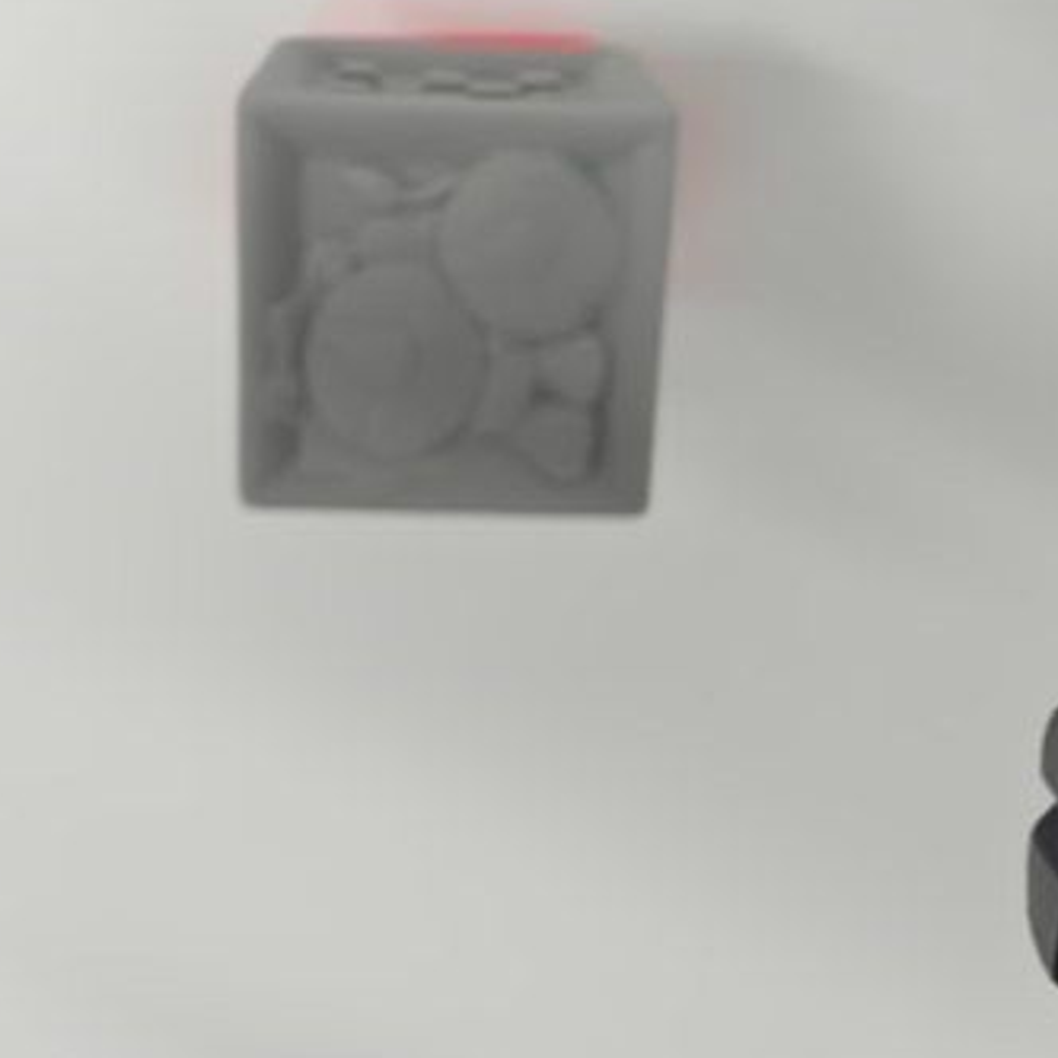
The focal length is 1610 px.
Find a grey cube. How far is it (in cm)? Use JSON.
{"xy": [454, 205], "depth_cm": 20.2}
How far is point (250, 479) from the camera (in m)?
0.210
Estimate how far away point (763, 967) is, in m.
0.353
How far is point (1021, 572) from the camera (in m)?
0.327
